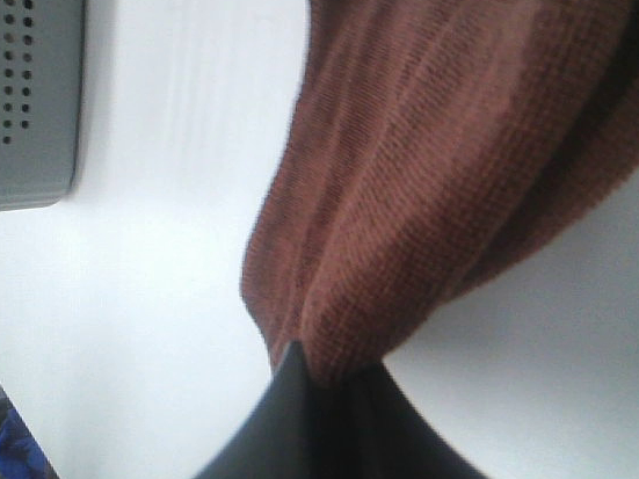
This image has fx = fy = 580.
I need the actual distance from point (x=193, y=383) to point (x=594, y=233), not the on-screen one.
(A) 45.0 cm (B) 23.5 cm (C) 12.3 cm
(B) 23.5 cm

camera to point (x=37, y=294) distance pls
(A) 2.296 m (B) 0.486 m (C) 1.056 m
(B) 0.486 m

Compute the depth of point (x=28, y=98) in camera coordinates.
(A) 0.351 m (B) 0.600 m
(A) 0.351 m

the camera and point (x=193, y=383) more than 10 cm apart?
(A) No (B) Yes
(B) Yes

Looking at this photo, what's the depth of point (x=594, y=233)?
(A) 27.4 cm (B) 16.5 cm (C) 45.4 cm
(B) 16.5 cm

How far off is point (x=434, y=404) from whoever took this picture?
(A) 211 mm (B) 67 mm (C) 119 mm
(A) 211 mm

